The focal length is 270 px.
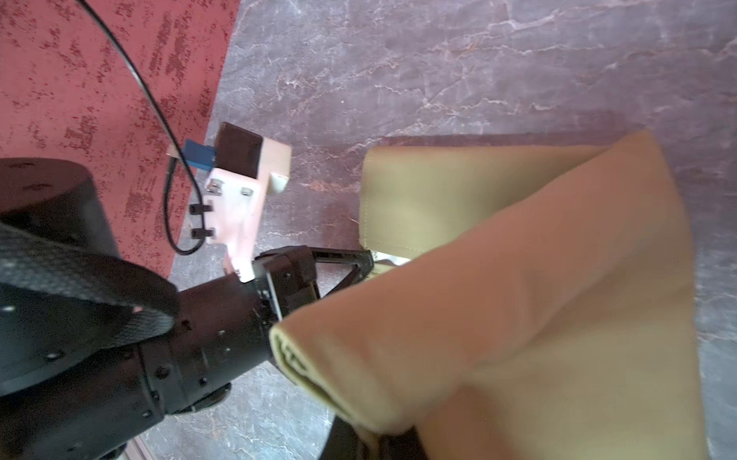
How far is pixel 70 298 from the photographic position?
92 mm

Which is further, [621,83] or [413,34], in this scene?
[413,34]

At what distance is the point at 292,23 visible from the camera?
0.322 m

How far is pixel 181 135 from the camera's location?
422 millimetres

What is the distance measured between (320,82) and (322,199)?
0.124m

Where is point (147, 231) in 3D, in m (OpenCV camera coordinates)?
(-0.348, 0.002, 0.420)

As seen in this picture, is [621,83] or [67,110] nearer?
[621,83]

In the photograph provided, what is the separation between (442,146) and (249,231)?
0.529 ft

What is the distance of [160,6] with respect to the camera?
0.358m

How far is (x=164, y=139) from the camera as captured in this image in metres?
0.405

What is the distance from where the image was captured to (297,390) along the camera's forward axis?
0.273 metres

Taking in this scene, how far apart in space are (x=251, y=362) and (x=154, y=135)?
40.2cm

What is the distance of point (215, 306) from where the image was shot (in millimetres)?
147

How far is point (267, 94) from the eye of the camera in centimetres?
33.3

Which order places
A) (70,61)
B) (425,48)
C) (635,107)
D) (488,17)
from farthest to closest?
(70,61), (425,48), (488,17), (635,107)

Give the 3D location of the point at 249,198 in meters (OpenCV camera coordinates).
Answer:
(-0.075, -0.019, 0.167)

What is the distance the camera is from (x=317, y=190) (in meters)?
0.282

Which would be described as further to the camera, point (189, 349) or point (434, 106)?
point (434, 106)

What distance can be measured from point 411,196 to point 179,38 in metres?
0.429

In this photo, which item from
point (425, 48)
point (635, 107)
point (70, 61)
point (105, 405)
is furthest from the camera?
point (70, 61)

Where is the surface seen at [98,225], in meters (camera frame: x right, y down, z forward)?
(-0.103, -0.002, 0.101)

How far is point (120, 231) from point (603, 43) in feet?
1.890

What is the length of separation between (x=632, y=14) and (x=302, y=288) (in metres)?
0.263
